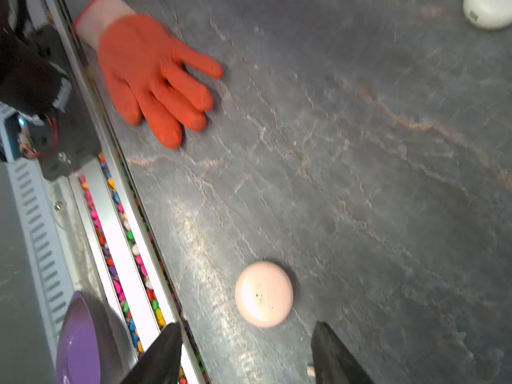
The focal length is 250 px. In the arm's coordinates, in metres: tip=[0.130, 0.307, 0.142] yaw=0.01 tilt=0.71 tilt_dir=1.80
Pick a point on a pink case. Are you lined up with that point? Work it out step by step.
Pink case: pixel (263, 293)
Where the gripper would land if it went straight down: (268, 293)
Offset right in the picture ≈ -0.004 m
Offset up in the picture ≈ 0.000 m
Picture right, in the arm's axes = (cos(yaw), sin(yaw)) = (cos(0.01), sin(0.01)) = (1.000, 0.010)
Picture up, in the arm's axes = (-sin(yaw), cos(yaw)) = (-0.010, 1.000)
Move = offset right · picture right + offset up · picture up = -0.004 · (1.000, 0.010) + 0.000 · (-0.010, 1.000) = (-0.004, 0.000) m
Target = tip + move = (0.130, 0.307) + (-0.004, 0.000) = (0.126, 0.307) m
Length of the move = √((-0.004)² + 0.000²) = 0.004 m
Lined up (within 0.02 m)? 0.004 < 0.02, so yes
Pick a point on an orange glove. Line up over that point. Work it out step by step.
Orange glove: pixel (152, 74)
Where the gripper would land if it went straight down: (268, 293)
Offset right in the picture ≈ -0.115 m
Offset up in the picture ≈ 0.201 m
Picture right, in the arm's axes = (cos(yaw), sin(yaw)) = (cos(0.01), sin(0.01)) = (1.000, 0.010)
Picture up, in the arm's axes = (-sin(yaw), cos(yaw)) = (-0.010, 1.000)
Move = offset right · picture right + offset up · picture up = -0.115 · (1.000, 0.010) + 0.201 · (-0.010, 1.000) = (-0.117, 0.200) m
Target = tip + move = (0.130, 0.307) + (-0.117, 0.200) = (0.013, 0.507) m
Length of the move = √((-0.117)² + 0.200²) = 0.232 m
Lined up to begin with (within 0.02 m)? 0.232 ≥ 0.02, so no
